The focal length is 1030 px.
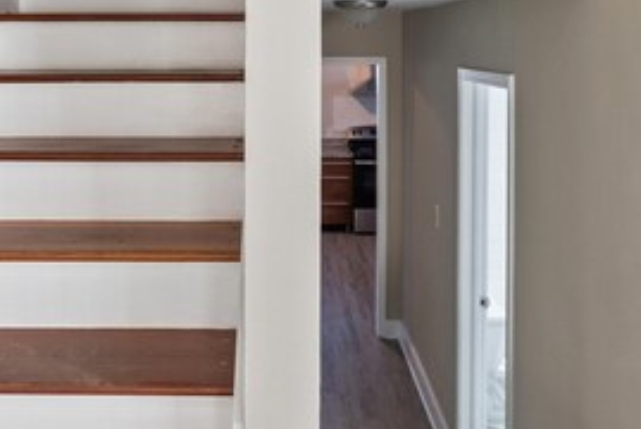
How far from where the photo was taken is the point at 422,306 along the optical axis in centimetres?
562

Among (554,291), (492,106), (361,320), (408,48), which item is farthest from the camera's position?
(361,320)

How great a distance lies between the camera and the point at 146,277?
2191mm

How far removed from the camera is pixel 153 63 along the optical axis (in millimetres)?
3085

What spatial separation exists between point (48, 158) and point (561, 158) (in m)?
1.44

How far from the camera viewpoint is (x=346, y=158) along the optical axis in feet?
32.4

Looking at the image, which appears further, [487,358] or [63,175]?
[487,358]

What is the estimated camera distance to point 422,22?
5.28 meters

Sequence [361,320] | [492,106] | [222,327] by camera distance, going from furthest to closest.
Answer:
[361,320]
[492,106]
[222,327]

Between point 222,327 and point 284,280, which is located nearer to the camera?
point 284,280

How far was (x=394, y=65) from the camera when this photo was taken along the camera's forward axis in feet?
20.0

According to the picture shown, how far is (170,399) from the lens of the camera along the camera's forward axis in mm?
1891

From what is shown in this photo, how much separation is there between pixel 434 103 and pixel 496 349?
1272 millimetres

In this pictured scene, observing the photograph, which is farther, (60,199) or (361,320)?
(361,320)

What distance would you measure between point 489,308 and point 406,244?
1321 millimetres

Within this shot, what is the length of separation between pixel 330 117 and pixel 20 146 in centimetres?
794

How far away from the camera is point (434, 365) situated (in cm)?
522

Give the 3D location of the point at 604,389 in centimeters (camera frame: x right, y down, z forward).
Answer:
(71, 44, 266)

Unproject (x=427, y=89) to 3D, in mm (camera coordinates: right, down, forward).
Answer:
(538, -633, 5201)

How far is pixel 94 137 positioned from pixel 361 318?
177 inches

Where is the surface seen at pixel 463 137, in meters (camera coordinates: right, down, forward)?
(0.60, -0.33, 4.37)

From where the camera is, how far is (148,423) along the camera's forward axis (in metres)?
1.91

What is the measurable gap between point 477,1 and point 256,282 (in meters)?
2.52
